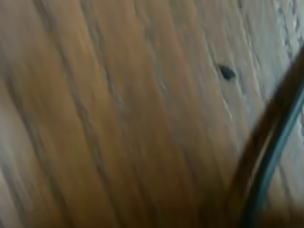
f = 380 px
Give the depth of the spot at pixel (291, 22) relative to the camera. [centimetres]
8.5

Give me the range from the camera to the spot at pixel (253, 48). [centimetres]
8.6

The spot at pixel (181, 207): more than 6 cm from the lens or not? Answer yes or no.
yes

Less than 5 cm from the camera: is that where the spot at pixel (265, 78) is? Answer yes or no.
no

distance camera the spot at pixel (286, 110)
[centimetres]
8.9

The spot at pixel (255, 19) — depth? [centimetres]
8.5

